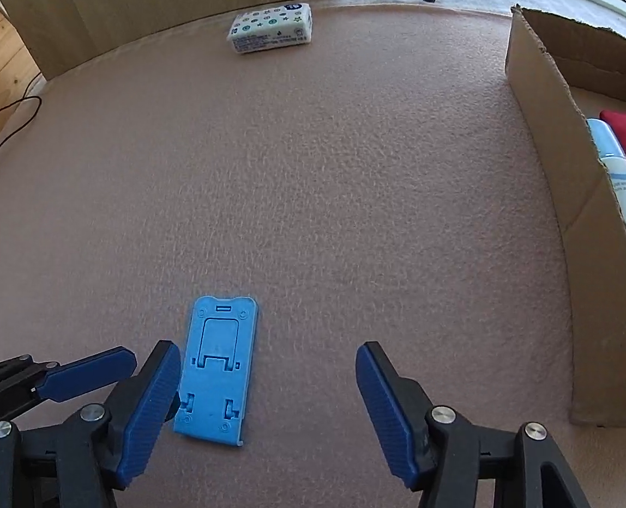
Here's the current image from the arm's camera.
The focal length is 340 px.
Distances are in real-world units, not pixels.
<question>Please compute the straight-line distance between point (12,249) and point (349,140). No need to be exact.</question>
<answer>About 33 centimetres.</answer>
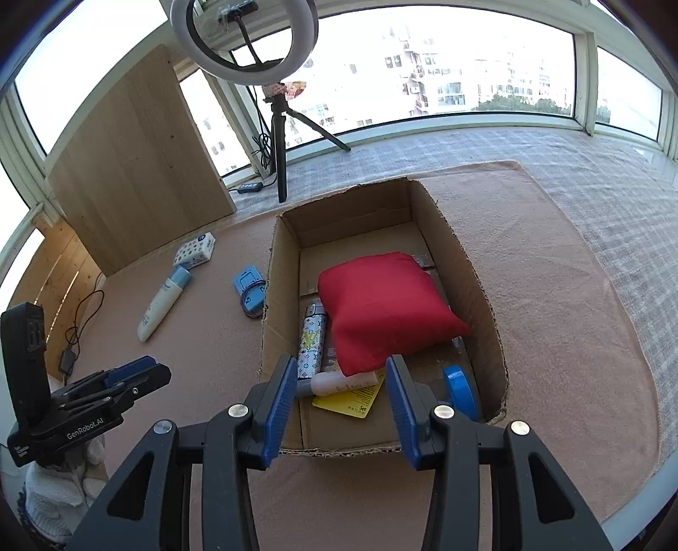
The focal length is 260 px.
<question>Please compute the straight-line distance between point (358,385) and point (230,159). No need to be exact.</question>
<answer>About 59 centimetres.</answer>
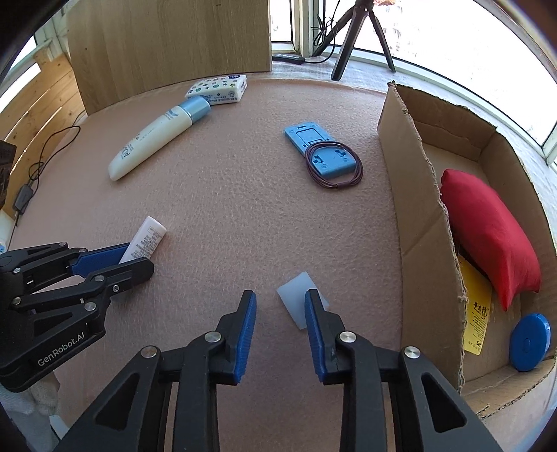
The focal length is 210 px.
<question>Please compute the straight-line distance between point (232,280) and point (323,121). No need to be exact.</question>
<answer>About 19 centimetres.</answer>
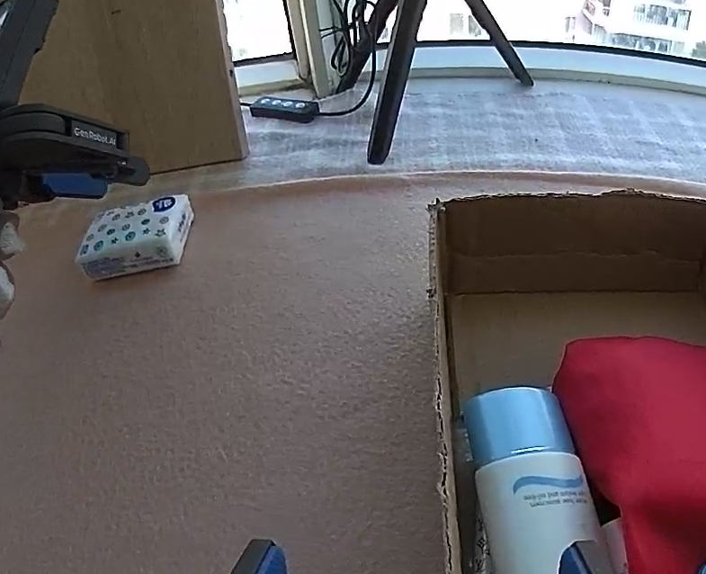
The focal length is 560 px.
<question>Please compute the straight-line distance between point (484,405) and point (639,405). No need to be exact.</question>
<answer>About 6 centimetres.</answer>
